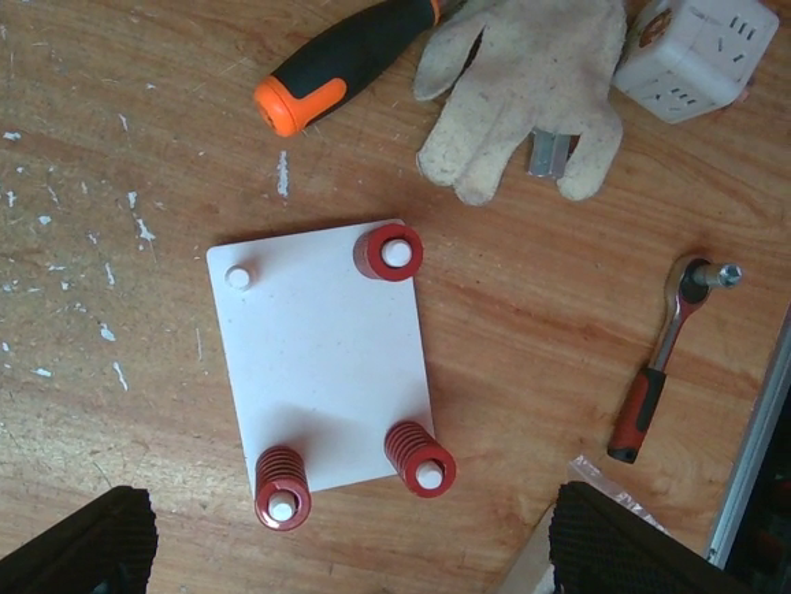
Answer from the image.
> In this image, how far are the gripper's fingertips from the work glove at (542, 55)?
288 millimeters
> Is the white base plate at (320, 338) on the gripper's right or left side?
Left
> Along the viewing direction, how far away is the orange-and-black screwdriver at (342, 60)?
288 millimeters
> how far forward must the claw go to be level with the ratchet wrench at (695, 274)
267 millimeters
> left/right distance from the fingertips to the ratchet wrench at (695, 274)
Right by 229 millimeters
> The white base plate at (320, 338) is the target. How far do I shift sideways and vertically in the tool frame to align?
Left by 22 millimeters, down by 81 millimeters
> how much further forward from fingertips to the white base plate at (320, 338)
215 millimeters
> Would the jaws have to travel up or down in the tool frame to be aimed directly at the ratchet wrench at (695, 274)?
Down
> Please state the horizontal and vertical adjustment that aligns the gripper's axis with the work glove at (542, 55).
Right by 102 millimeters, up by 75 millimeters
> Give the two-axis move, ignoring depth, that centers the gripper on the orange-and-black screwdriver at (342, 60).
Left by 9 millimeters, up by 71 millimeters
